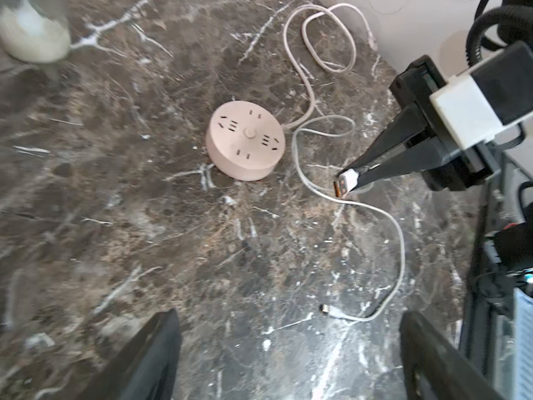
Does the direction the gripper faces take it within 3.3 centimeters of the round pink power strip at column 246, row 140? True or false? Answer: False.
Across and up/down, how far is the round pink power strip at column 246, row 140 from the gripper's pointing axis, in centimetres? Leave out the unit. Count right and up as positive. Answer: (-5.3, -6.1)
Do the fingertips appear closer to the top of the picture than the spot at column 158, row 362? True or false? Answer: True.
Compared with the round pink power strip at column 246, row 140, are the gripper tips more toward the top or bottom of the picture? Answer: Bottom.
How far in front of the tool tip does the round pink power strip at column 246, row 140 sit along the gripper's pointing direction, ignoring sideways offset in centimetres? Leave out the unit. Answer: 27.9
